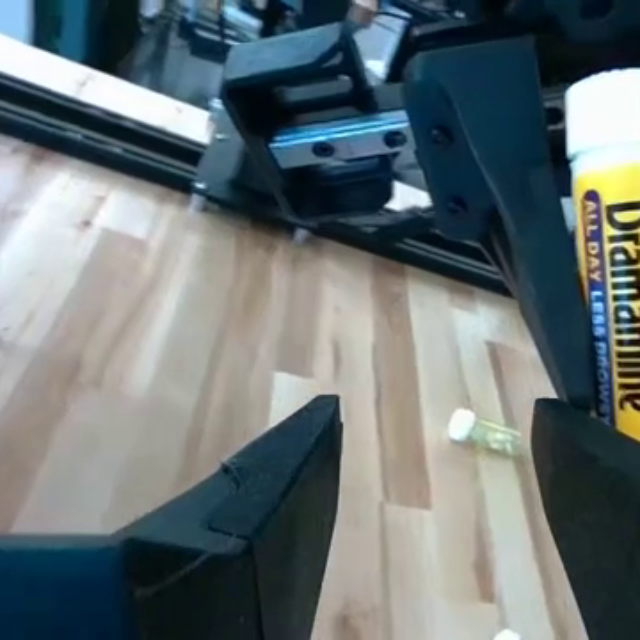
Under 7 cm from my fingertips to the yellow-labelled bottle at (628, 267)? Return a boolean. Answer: True
